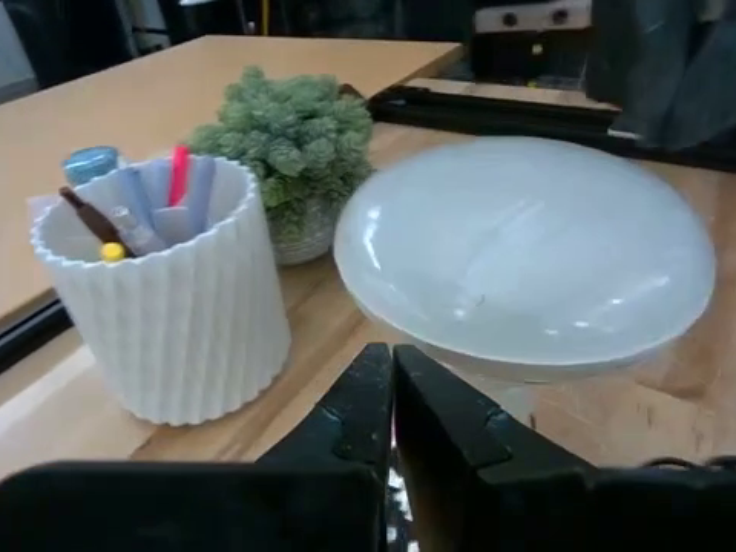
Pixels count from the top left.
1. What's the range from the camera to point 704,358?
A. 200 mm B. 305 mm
B
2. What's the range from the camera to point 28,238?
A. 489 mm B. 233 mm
A
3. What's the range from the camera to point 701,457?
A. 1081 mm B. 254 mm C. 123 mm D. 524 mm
B
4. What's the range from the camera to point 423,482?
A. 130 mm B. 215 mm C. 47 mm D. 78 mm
D
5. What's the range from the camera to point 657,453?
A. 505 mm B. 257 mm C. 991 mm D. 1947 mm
B
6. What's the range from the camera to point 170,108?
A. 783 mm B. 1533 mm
A
